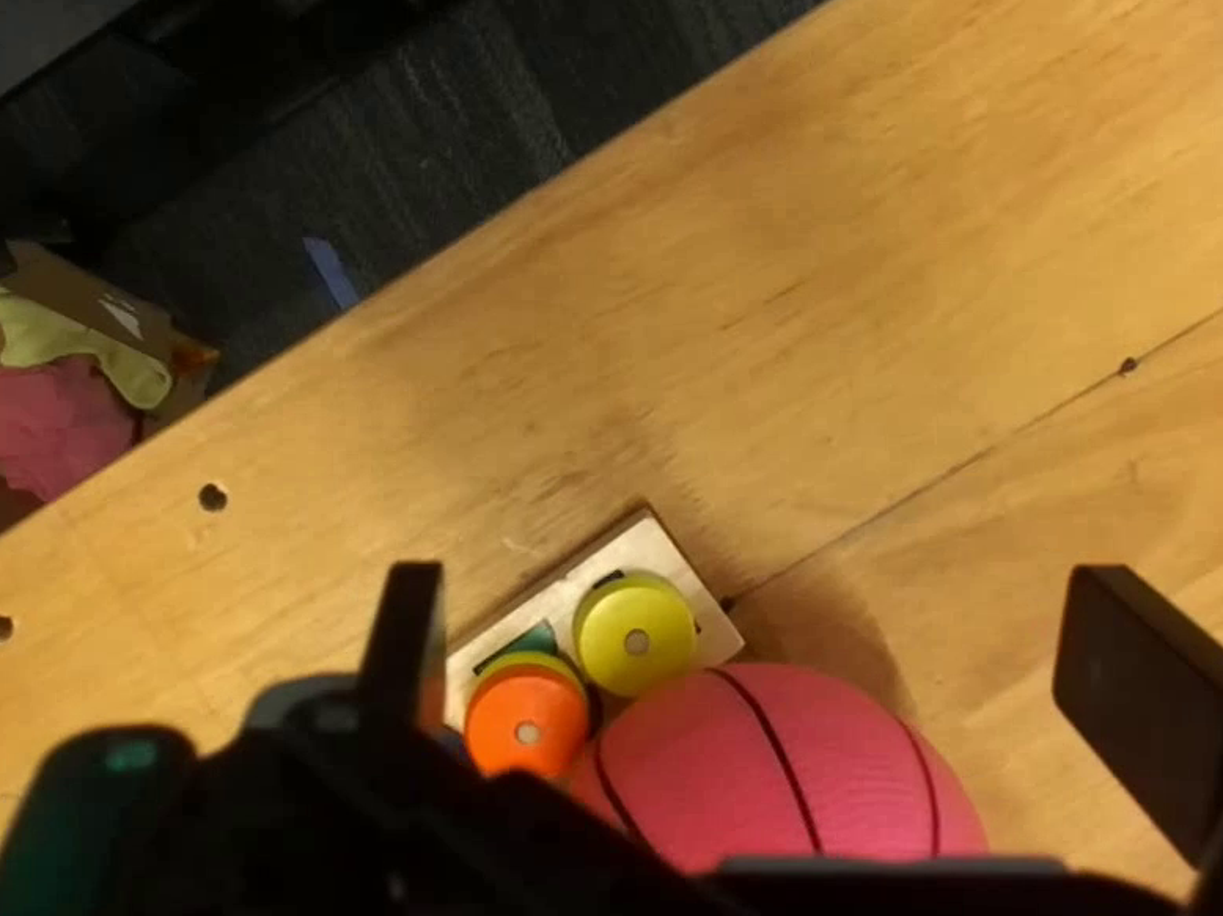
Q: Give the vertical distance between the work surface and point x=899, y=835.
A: 10.0cm.
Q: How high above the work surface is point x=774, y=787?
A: 9.5cm.
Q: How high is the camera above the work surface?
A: 35.1cm.
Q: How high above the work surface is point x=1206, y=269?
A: 0.0cm.
